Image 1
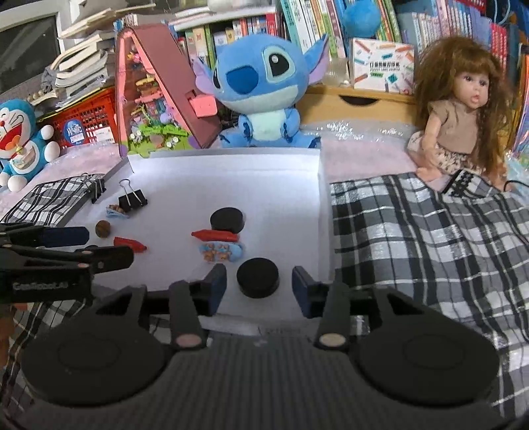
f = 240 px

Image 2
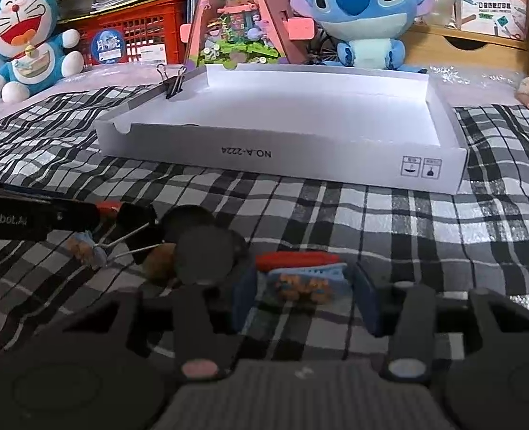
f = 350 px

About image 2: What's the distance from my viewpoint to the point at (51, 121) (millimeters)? 412 mm
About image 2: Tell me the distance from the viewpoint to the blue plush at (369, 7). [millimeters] 381 mm
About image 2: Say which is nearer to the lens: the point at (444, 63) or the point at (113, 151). The point at (113, 151)
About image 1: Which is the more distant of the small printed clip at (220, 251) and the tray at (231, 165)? The tray
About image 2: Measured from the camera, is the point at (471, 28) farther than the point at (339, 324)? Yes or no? Yes
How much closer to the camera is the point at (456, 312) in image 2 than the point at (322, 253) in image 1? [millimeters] 122 mm
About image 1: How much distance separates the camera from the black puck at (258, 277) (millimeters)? 185 mm
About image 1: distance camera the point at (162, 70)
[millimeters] 318 mm
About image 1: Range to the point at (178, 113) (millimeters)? 353 mm
